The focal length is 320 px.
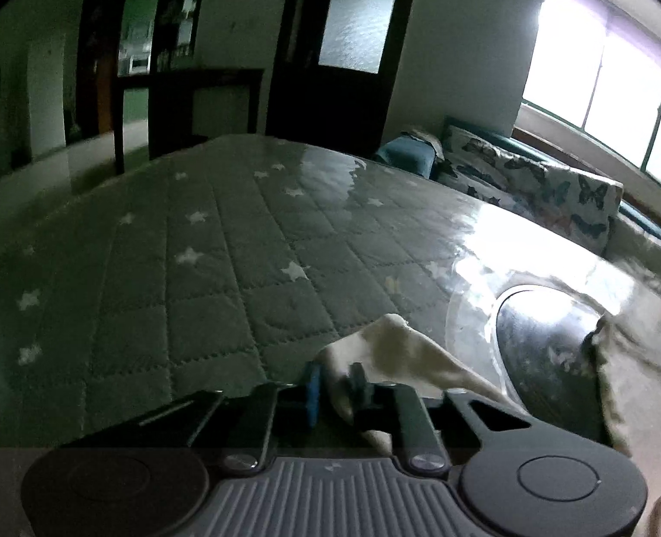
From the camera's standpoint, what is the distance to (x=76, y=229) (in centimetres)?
25.2

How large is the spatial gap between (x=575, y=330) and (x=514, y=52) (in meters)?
1.819

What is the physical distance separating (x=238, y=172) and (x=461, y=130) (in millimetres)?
1510

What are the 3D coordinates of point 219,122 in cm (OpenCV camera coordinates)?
(-81.2, -107.8, 206.9)

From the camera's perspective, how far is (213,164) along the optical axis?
42.4 centimetres

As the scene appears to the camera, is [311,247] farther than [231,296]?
Yes

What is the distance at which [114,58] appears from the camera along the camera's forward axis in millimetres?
2187

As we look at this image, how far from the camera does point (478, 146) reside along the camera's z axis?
4.768ft

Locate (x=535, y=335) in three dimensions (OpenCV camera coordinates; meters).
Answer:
(0.183, 0.057, 0.239)

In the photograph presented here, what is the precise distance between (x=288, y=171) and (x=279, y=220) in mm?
151

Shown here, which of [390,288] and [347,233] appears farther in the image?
[347,233]

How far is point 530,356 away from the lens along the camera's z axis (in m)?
0.215

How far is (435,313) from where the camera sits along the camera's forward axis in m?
0.238

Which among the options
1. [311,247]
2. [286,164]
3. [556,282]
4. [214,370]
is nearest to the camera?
[214,370]

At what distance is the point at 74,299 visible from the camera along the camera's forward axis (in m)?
0.182

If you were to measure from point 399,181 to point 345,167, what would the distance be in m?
0.088

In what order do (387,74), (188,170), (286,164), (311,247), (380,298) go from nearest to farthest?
(380,298), (311,247), (188,170), (286,164), (387,74)

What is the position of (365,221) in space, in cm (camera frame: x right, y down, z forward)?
(3.8, -5.1, 34.2)

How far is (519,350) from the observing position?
0.721 feet

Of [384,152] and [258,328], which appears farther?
[384,152]

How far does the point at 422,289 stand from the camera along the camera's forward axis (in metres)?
0.260

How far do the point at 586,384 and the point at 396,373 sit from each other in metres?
0.195

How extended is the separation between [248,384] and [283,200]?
0.238m
